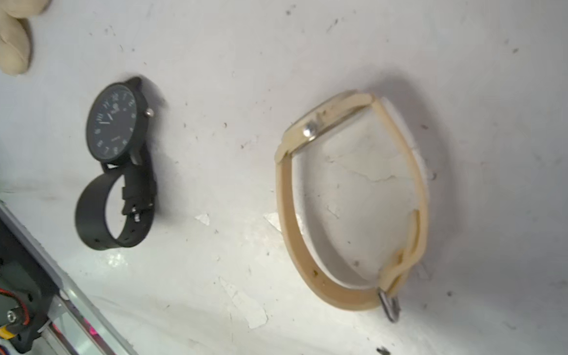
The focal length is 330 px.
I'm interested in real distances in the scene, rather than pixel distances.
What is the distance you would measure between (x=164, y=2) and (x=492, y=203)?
0.166 m

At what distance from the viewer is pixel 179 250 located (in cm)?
17.3

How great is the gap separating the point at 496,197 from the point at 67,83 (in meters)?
0.230

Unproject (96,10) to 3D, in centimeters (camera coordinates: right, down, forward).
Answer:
(-10.6, -8.7, 18.4)

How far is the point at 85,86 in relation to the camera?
0.192m

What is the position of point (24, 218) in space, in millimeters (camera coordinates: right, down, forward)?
(-192, 29, 227)

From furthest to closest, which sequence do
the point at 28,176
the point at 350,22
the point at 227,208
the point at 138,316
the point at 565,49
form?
the point at 28,176, the point at 138,316, the point at 227,208, the point at 350,22, the point at 565,49

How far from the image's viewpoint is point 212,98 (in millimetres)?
159

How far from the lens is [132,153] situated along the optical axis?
160mm

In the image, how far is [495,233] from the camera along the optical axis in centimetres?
11.9

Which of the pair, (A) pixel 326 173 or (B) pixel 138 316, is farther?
(B) pixel 138 316

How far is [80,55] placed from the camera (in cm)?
19.2

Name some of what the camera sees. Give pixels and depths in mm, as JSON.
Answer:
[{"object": "black watch", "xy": [118, 163], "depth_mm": 164}]

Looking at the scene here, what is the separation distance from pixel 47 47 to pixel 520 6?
0.794 ft

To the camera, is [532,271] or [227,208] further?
[227,208]

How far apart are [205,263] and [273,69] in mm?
95

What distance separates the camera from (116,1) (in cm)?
17.8

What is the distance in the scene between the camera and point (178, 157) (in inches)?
6.65
